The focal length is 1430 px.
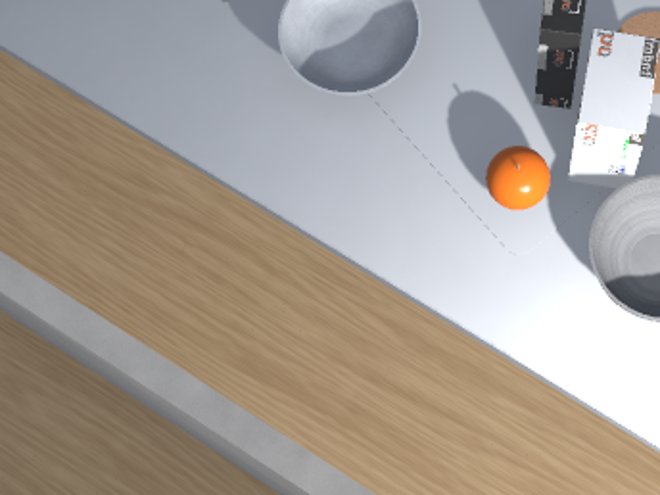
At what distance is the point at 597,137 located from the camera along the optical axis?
1240 mm

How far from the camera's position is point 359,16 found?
1438mm

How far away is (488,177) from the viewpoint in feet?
4.400

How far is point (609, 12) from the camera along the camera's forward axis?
4.640 feet

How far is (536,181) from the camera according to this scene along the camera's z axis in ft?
4.341

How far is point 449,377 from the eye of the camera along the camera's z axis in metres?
2.081

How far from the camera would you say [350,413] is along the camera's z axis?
6.836ft
